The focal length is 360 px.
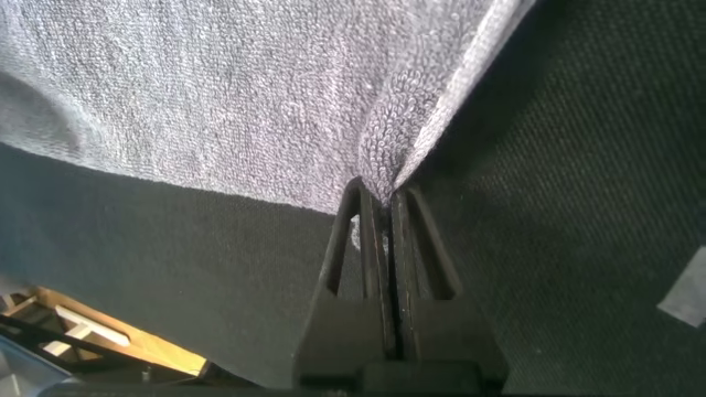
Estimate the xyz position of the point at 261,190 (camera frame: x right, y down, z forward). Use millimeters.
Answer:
(-44, -6, 178)

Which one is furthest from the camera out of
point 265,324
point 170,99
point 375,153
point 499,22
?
point 265,324

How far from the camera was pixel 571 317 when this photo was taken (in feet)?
0.472

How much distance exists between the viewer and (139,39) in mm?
164

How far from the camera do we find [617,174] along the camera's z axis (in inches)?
4.62

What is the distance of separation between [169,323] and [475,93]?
267 millimetres

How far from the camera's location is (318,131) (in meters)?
0.149

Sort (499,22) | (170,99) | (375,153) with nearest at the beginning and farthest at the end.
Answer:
(499,22)
(375,153)
(170,99)

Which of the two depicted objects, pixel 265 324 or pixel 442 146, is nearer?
pixel 442 146

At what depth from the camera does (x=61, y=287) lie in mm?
320

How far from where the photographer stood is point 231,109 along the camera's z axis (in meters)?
0.162

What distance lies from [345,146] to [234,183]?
0.227 feet

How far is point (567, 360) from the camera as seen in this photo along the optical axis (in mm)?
152

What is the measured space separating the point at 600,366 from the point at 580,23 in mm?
134

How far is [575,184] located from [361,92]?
0.083 meters

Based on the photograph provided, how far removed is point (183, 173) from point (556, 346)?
20.0cm

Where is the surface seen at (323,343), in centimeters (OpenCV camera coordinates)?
(-0.6, 3.2, 8.0)

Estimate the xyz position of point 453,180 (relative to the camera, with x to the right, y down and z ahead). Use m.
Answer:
(0.040, -0.009, 0.140)

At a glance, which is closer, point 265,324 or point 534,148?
point 534,148

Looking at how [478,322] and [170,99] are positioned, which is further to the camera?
[170,99]

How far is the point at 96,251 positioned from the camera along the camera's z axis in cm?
27.0

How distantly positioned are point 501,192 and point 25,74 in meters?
0.262

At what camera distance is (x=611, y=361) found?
0.475ft
